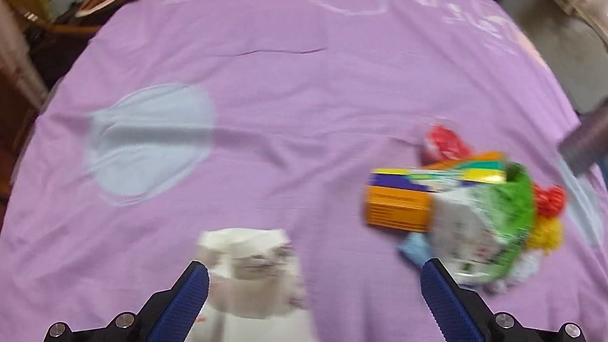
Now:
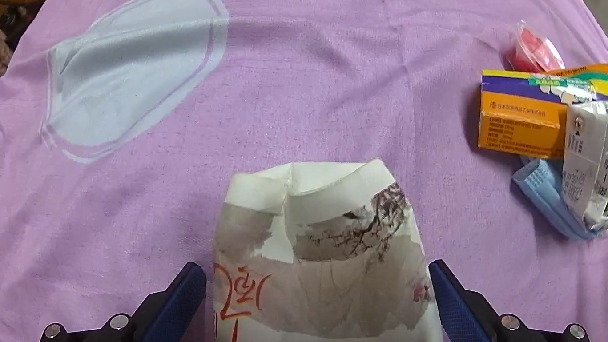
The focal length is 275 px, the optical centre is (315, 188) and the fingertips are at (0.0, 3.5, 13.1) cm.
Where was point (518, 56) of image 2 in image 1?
[425, 149]
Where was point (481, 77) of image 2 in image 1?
[372, 174]
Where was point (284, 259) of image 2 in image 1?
[226, 276]
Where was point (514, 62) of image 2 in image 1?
[423, 154]
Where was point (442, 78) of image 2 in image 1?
[349, 174]
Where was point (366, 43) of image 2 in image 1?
[299, 149]
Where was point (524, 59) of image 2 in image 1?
[429, 151]
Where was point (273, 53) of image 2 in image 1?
[239, 152]
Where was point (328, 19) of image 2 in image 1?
[276, 129]
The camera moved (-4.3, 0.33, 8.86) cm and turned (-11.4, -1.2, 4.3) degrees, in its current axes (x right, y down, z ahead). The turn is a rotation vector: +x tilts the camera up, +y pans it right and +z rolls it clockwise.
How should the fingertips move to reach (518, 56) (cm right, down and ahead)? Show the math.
In image 1: (425, 149)
Lens distortion: too large to triangulate
Estimated depth ≈ 14.2 cm
Right of the camera ≈ 14.8 cm
Down from the camera ≈ -9.7 cm
Offset = (right, down, depth) - fingertips = (14.8, -9.7, 14.2) - (0.0, 3.5, 13.1) = (14.8, -13.2, 1.1) cm
Between the fingers? no
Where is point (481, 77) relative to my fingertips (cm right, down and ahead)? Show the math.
In image 1: (372, 174)
Lens distortion: too large to triangulate
Estimated depth ≈ 15.0 cm
Right of the camera ≈ 11.2 cm
Down from the camera ≈ -7.5 cm
Offset = (right, down, depth) - fingertips = (11.2, -7.5, 15.0) - (0.0, 3.5, 13.1) = (11.2, -11.0, 1.9) cm
Between the fingers? no
